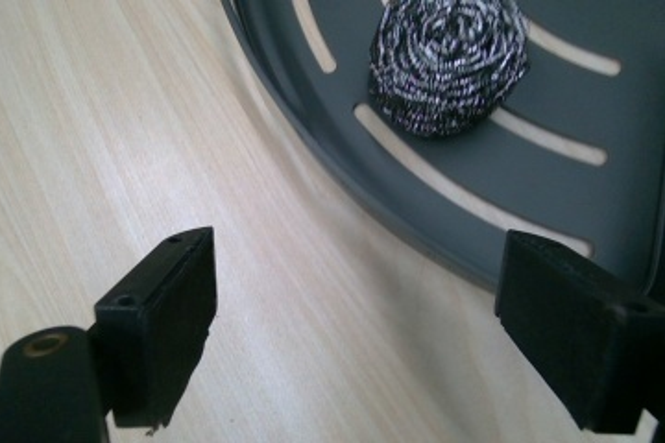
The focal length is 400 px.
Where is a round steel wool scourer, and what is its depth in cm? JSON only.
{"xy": [446, 50], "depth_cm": 14.4}
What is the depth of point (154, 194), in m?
0.20
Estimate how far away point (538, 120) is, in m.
0.17
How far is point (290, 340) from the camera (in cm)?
17.9
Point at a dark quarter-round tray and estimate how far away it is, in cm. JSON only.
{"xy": [595, 200], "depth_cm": 16.6}
